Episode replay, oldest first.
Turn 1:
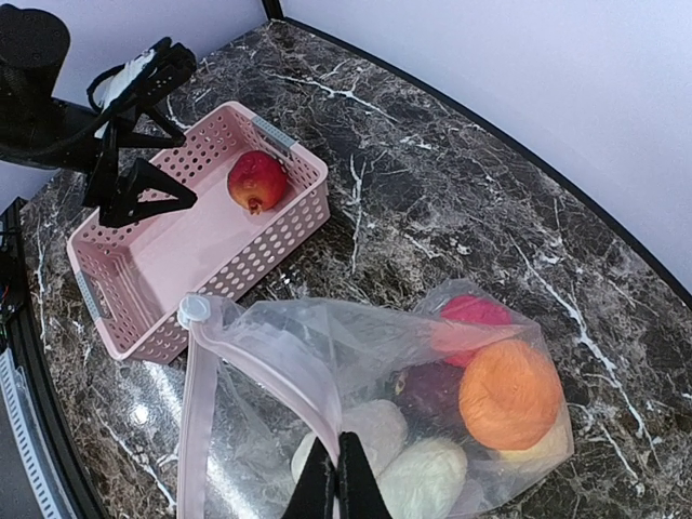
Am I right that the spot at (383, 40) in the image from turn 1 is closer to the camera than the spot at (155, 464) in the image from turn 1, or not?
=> no
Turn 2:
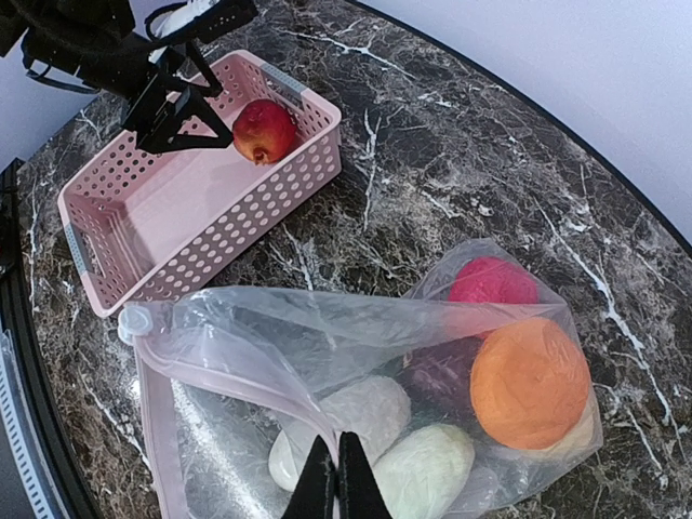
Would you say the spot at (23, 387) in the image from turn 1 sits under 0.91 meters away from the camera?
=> yes
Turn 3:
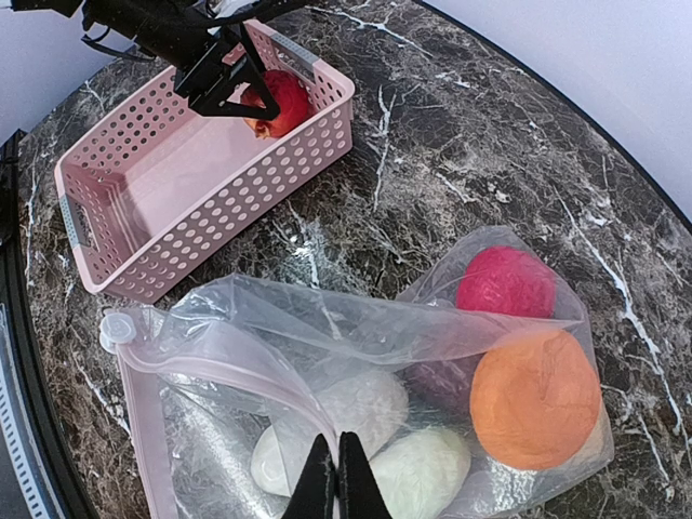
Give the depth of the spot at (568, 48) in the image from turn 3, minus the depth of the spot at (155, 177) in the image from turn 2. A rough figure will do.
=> -0.11 meters
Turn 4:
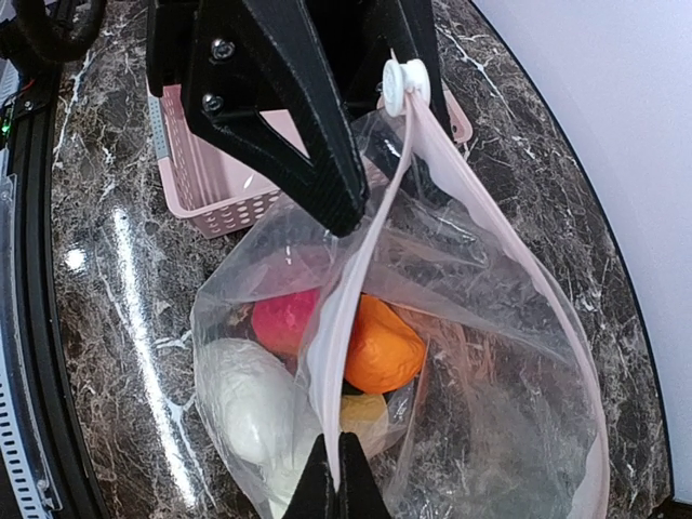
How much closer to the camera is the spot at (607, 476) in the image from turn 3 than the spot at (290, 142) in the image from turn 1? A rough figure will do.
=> 0.17 meters
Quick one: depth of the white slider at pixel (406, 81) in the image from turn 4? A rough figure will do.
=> 0.08 meters
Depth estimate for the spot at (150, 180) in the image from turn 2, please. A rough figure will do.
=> 0.44 meters
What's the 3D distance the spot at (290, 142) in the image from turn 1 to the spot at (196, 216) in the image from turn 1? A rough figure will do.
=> 0.17 meters
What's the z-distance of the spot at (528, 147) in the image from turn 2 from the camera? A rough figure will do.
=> 0.38 meters
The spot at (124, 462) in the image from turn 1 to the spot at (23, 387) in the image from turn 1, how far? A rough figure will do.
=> 0.24 meters
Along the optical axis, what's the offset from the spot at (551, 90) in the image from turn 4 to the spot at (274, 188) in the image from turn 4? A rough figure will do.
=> -0.19 meters
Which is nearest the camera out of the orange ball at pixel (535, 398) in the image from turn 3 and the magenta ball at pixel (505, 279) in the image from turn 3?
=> the orange ball
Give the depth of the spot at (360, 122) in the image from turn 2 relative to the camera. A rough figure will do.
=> 0.43 meters
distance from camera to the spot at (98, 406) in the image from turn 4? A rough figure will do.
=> 0.30 meters
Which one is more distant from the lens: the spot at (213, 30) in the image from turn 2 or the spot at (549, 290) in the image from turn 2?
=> the spot at (549, 290) in the image from turn 2
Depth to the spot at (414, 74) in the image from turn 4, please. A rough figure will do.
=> 0.08 meters
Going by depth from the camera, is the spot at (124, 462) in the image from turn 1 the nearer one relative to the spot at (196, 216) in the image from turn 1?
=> yes
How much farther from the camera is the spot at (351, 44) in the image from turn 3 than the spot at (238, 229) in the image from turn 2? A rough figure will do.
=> 0.10 meters
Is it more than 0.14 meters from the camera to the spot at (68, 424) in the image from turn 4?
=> yes
